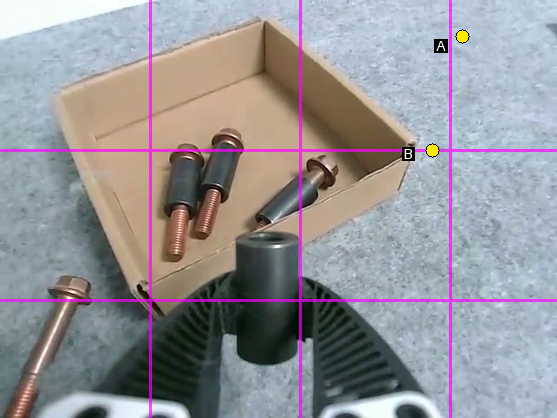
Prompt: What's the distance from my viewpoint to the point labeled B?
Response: 25.2cm

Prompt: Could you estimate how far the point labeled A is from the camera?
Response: 33.4cm

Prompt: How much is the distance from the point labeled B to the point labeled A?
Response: 14.7cm

